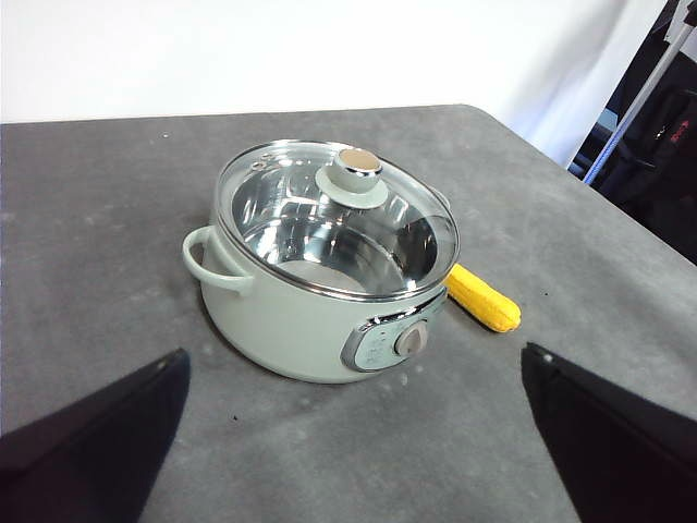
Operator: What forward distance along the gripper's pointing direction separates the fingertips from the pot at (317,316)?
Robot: ~0.245 m
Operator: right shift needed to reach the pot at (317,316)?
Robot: No
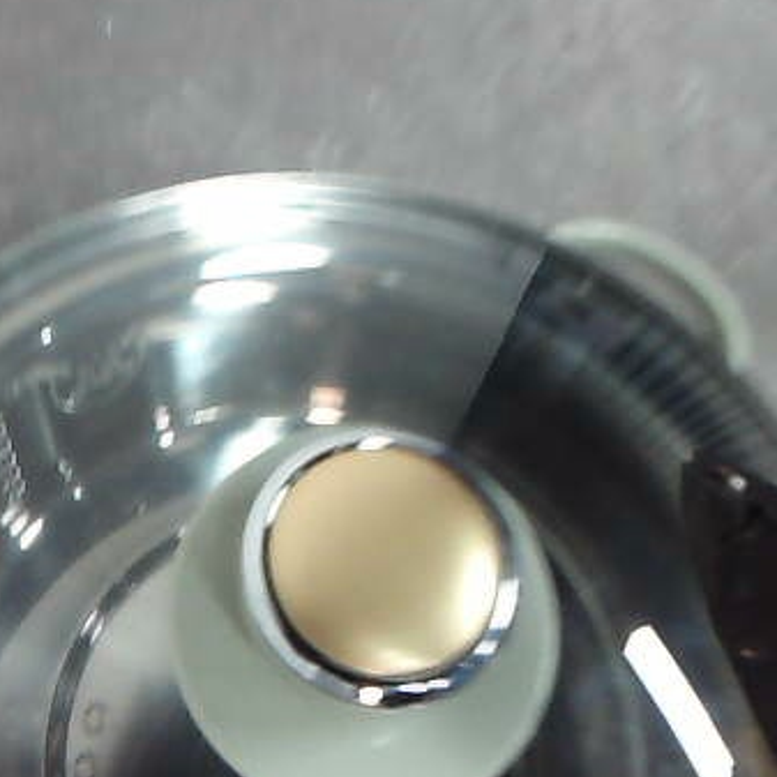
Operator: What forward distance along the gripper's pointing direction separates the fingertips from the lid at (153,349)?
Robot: ~0.137 m
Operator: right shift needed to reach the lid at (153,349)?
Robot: No
